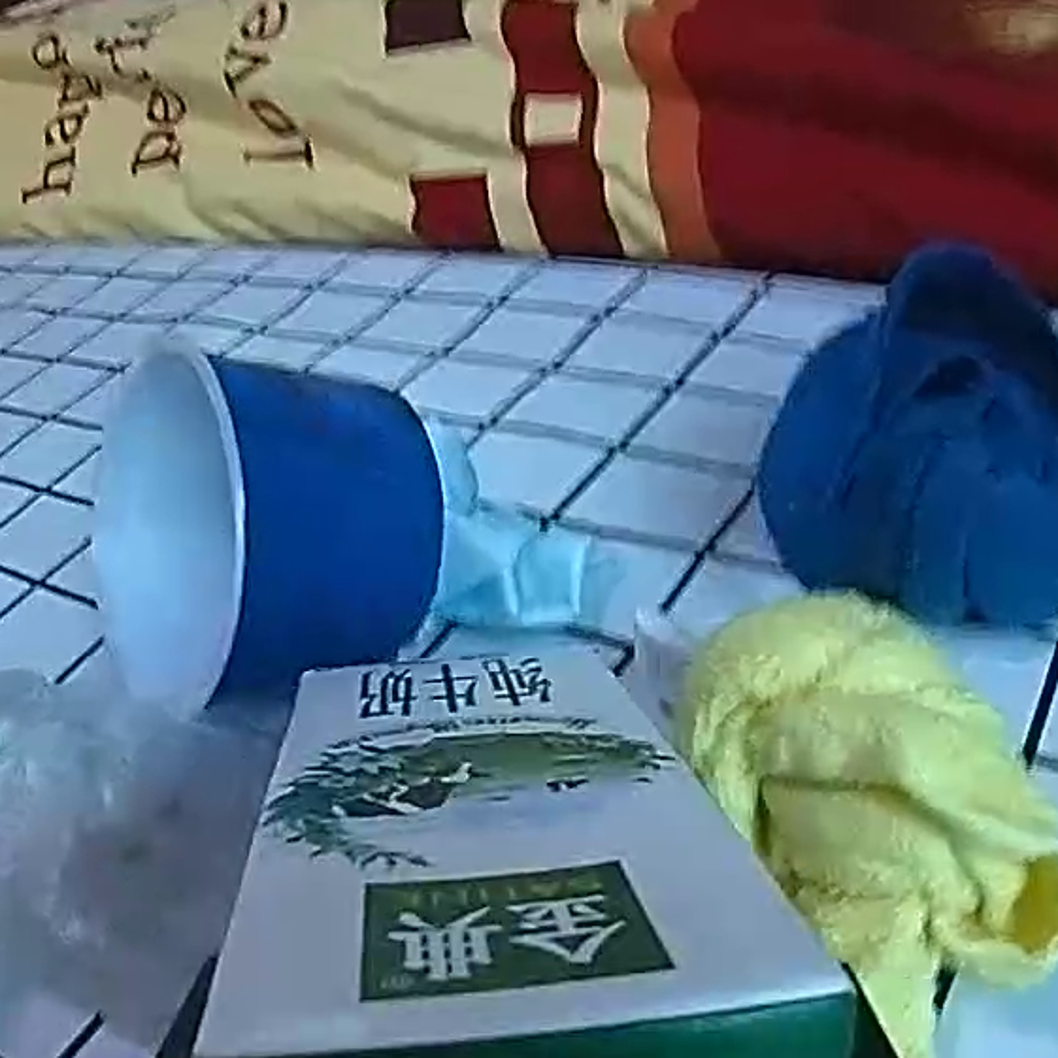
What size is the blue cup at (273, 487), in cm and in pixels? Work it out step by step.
Actual size ~ 6.5 cm
Edge pixels: (244, 693), (290, 371)
Apparent size = sqrt((290 - 244)**2 + (693 - 371)**2) = 325 px
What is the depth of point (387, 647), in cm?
23.7
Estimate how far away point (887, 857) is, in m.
0.162
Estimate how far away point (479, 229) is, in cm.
48.2
